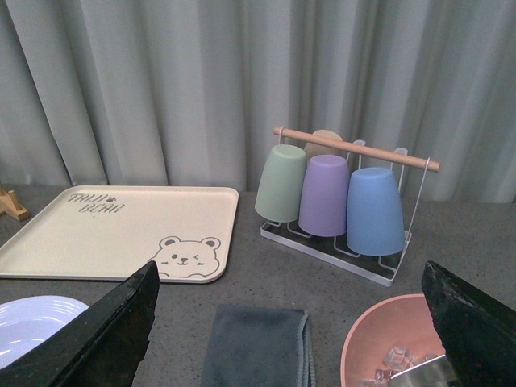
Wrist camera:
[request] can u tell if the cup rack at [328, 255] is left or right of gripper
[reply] right
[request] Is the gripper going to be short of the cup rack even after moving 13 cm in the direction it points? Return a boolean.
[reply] true
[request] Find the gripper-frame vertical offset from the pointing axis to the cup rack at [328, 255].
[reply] 26.7 cm down
